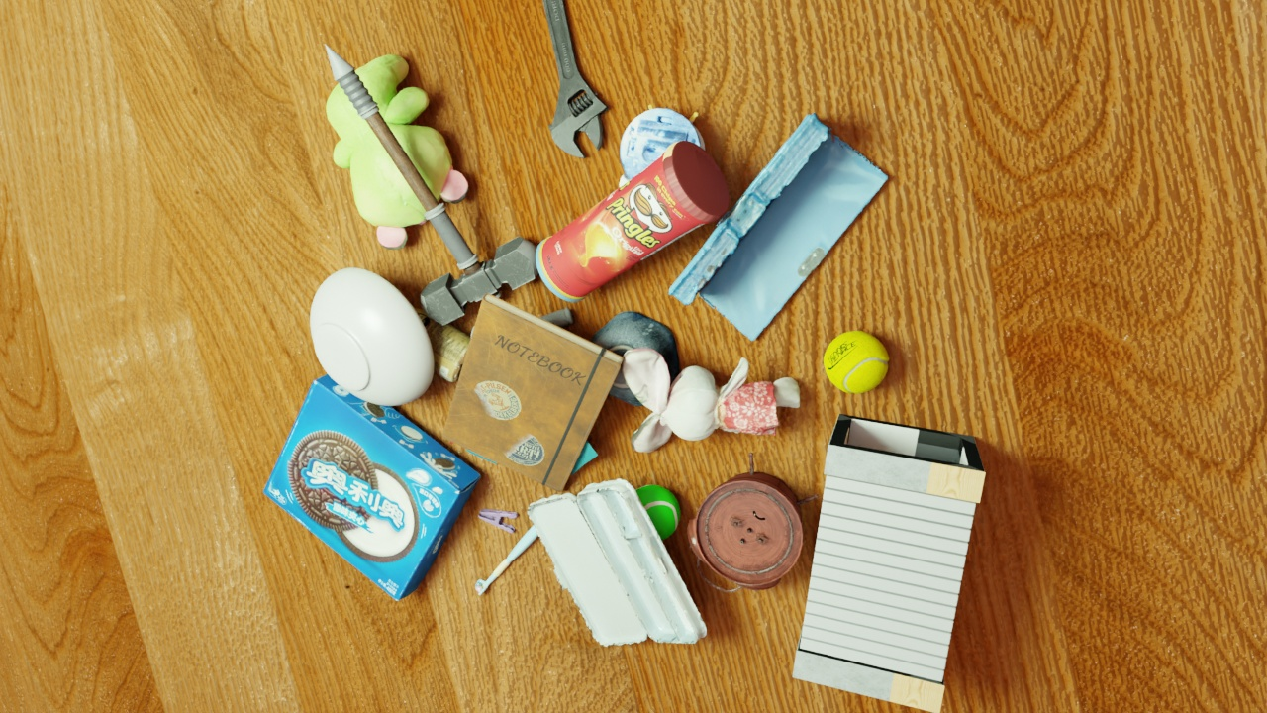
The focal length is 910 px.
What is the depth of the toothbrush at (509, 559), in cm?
113.9
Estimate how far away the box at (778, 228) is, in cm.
94.9
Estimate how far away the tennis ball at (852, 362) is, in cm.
95.6
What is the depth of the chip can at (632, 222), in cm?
96.1
